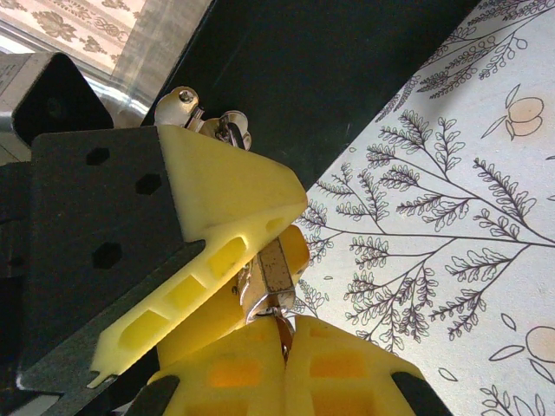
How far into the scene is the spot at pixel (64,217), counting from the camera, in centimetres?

Roughly 7.1 centimetres.

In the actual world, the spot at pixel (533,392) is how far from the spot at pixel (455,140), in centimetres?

Roughly 8.0 centimetres.

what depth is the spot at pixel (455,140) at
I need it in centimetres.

Roughly 12.1 centimetres.

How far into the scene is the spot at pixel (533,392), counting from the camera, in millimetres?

Roughly 85 millimetres.

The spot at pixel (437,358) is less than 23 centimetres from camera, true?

Yes.

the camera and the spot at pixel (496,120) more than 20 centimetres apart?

No.

